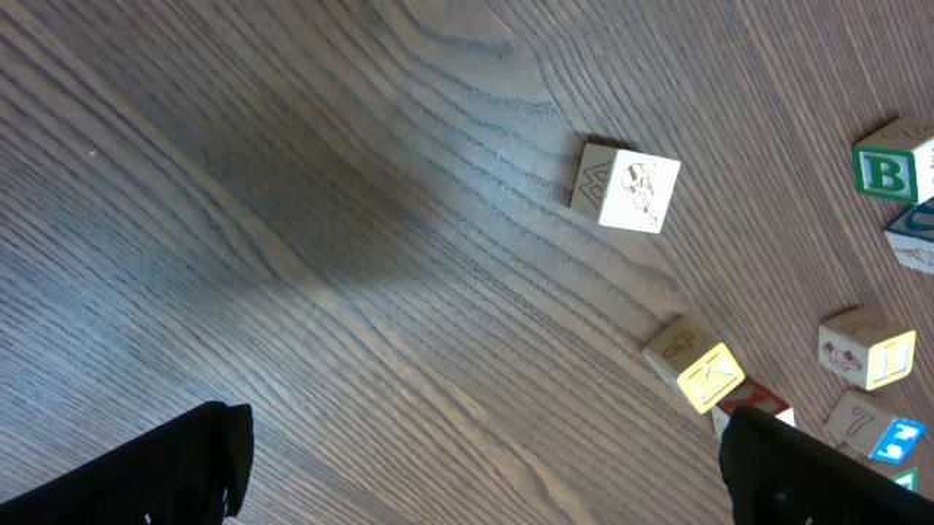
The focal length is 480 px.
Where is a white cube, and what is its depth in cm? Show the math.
Location: (623, 187)
Edges: (577, 180), (668, 199)
Size in pixels = sqrt((668 - 577)^2 + (199 - 180)^2) = 93 px
True size ≈ 3.8 cm
Depth = focal length * true size / size in pixels = 480 * 3.8 / 93 = 19.6 cm
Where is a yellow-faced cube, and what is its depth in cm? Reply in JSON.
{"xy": [689, 356], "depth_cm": 22.8}
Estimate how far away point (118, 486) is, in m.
0.064
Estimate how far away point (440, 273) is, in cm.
21.3
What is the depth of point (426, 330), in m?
0.221
